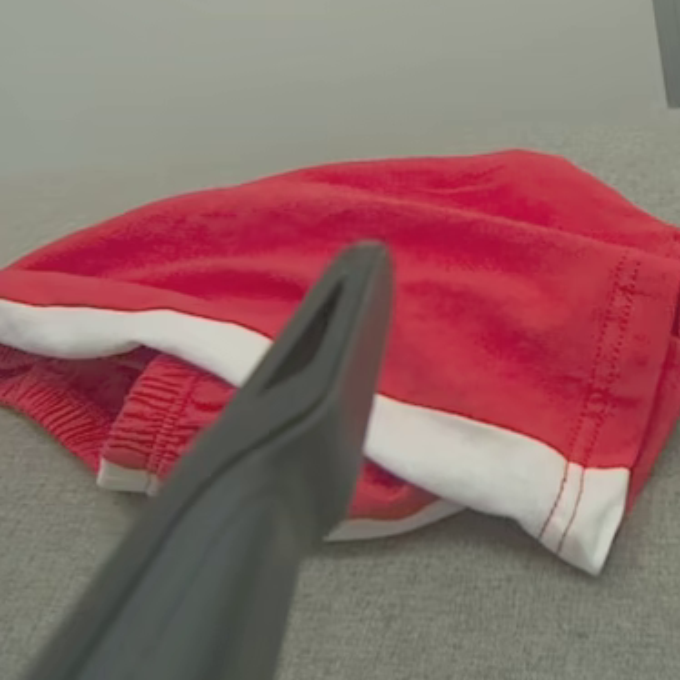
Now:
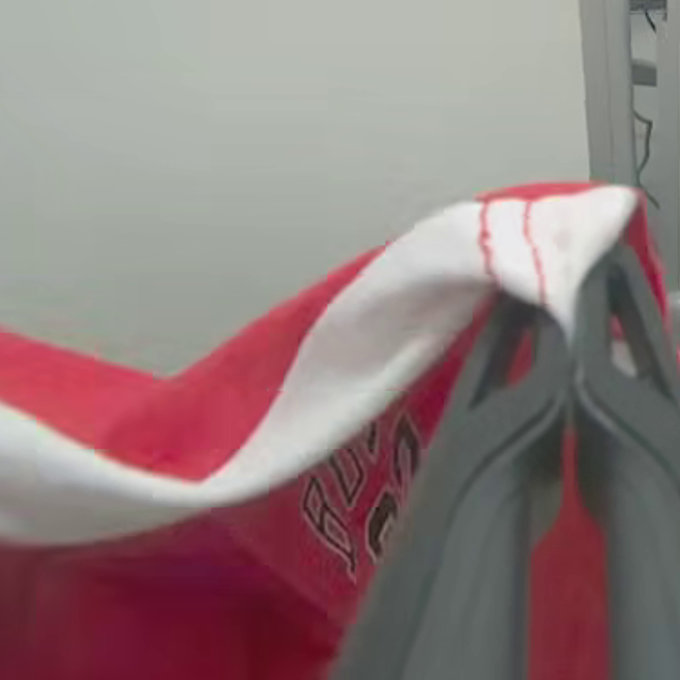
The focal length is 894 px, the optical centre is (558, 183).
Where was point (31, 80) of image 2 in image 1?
out of view
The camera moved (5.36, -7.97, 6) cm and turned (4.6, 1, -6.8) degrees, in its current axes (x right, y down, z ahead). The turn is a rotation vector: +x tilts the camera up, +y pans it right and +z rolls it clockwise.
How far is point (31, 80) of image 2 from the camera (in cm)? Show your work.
Match in image 1: out of view, so can't triangulate
Depth by eye: about 77.9 cm
